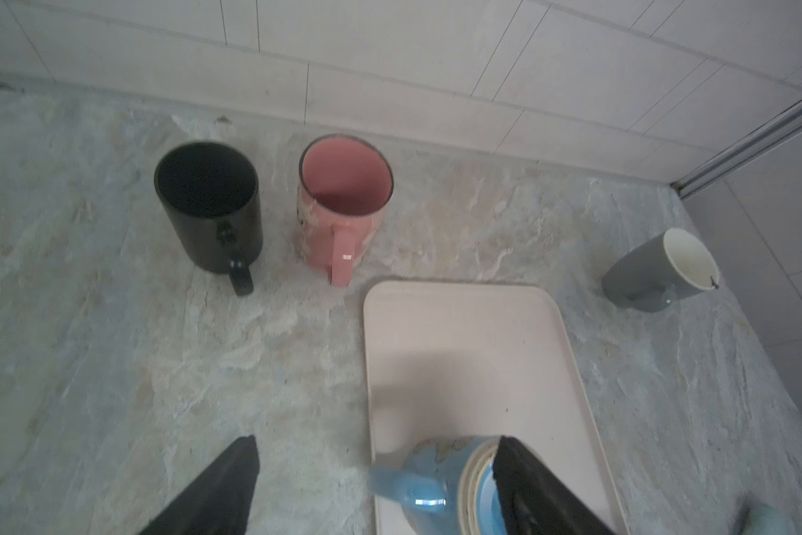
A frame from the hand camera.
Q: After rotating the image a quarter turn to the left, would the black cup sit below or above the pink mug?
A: Below.
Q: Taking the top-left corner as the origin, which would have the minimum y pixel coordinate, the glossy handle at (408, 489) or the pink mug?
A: The pink mug.
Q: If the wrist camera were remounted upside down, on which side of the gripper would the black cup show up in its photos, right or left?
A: Right.
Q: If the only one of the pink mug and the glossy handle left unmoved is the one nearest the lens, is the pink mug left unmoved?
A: No.
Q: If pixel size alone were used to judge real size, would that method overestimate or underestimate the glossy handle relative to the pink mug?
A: Overestimate.
